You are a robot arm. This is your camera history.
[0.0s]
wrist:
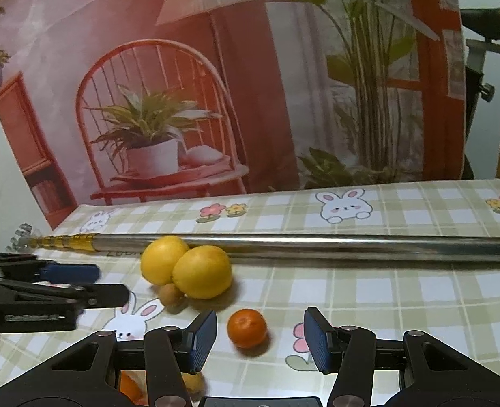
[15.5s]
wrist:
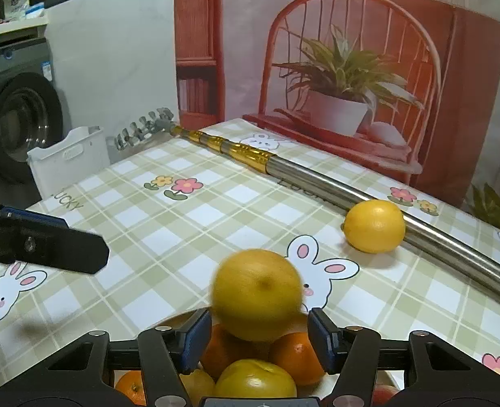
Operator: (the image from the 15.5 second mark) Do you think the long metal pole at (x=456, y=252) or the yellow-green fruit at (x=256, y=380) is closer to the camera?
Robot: The yellow-green fruit sits closer.
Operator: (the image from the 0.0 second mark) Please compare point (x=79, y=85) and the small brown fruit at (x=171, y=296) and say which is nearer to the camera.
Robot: The small brown fruit at (x=171, y=296), I think.
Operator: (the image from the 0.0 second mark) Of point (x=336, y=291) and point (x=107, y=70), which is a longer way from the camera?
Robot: The more distant is point (x=107, y=70).
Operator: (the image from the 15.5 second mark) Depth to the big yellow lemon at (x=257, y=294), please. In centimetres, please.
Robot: Roughly 13.2 centimeters.
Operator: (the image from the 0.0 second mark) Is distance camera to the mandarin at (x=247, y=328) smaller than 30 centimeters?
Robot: Yes
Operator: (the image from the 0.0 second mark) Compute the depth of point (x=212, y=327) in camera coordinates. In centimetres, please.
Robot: It's about 12.7 centimeters away.
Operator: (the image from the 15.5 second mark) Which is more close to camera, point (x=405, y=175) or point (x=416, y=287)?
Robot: Point (x=416, y=287) sits closer.
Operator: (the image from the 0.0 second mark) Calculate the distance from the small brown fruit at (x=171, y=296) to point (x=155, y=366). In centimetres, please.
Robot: Around 24.4 centimeters, point to point.
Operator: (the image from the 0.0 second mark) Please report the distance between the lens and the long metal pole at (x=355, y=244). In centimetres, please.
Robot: About 29.5 centimeters.
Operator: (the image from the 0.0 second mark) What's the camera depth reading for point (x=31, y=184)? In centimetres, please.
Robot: 80.1 centimeters or so.
